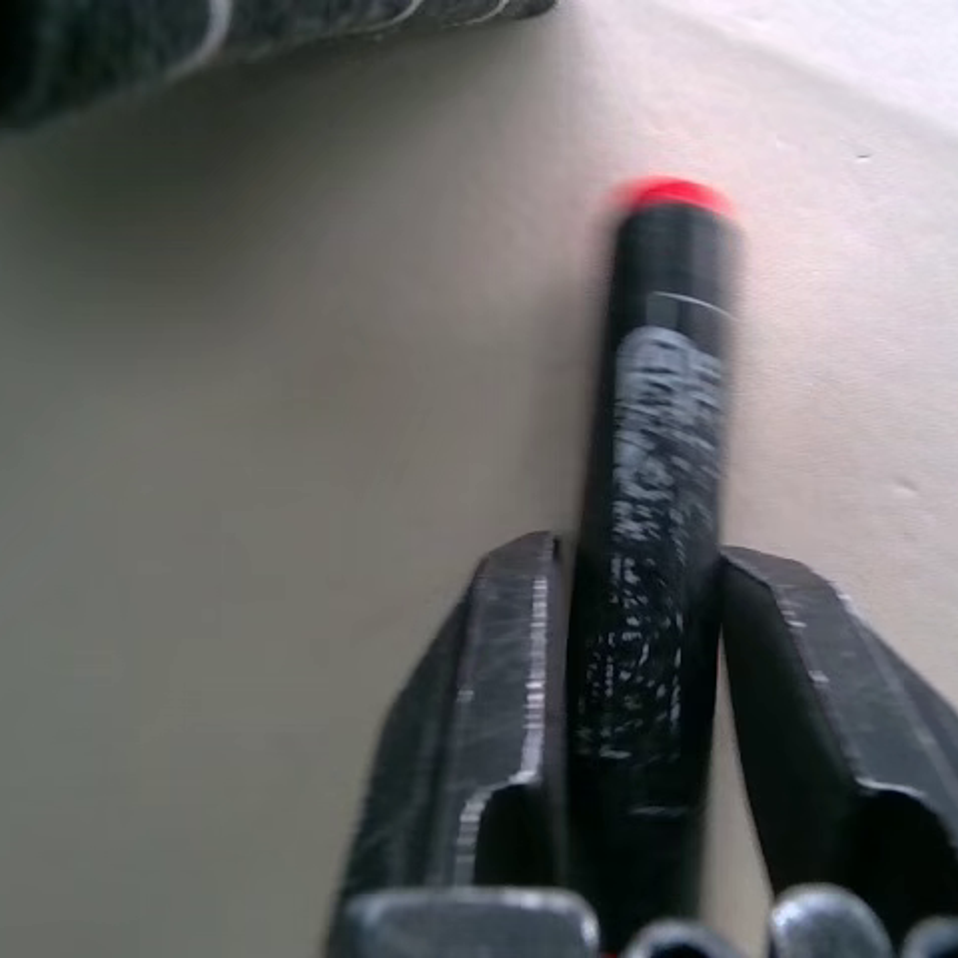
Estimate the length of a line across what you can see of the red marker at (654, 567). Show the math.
True span ≈ 1.6 cm
Edge pixels: (574, 563), (716, 571)
Span in the image = √((716 - 574)² + (571 - 563)²) = 142 px
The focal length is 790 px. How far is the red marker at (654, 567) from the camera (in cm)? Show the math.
Depth = focal length × true span / span in the image = 790 × 1.6 / 142 = 8.9 cm
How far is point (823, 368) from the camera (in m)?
0.115
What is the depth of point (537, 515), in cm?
10.8
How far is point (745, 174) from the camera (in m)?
0.123
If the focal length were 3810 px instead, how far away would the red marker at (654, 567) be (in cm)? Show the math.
Depth = focal length × true span / span in the image = 3810 × 1.6 / 142 = 42.9 cm
